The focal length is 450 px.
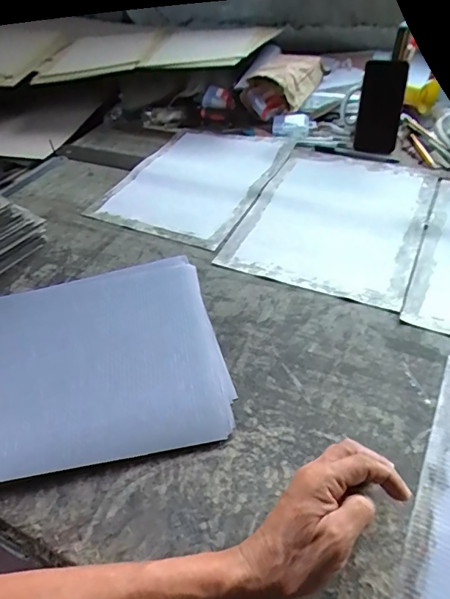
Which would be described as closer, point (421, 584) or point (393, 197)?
point (421, 584)

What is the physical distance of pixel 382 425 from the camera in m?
0.437

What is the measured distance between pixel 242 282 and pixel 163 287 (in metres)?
0.106

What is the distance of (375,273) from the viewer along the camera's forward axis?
58.3 cm

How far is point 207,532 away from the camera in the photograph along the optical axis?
381 mm

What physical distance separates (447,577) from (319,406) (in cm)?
17.2

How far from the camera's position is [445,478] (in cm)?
39.3

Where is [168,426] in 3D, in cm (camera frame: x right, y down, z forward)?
(-5.6, 12.5, 43.8)

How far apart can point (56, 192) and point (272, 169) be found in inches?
15.66

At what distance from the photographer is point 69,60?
1.063 m

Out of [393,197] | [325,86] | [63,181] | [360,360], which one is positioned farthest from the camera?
[325,86]

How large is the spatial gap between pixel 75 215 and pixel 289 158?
0.396m

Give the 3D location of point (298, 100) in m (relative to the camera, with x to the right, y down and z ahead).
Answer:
(0.152, -0.411, 0.921)

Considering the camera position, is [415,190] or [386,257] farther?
[415,190]

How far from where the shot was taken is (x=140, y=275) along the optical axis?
613mm

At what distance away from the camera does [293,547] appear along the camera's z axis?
1.004 feet

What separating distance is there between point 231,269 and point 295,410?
23.7cm

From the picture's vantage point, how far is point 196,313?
1.822ft

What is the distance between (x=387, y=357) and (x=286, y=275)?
174 millimetres

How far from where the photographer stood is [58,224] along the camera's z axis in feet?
2.365

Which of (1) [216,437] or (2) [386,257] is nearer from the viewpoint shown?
(1) [216,437]

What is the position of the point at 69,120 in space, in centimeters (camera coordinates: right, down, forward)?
(-35.7, -41.2, 102.7)

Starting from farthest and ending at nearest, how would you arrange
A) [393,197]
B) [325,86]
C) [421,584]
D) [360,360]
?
[325,86] > [393,197] > [360,360] > [421,584]
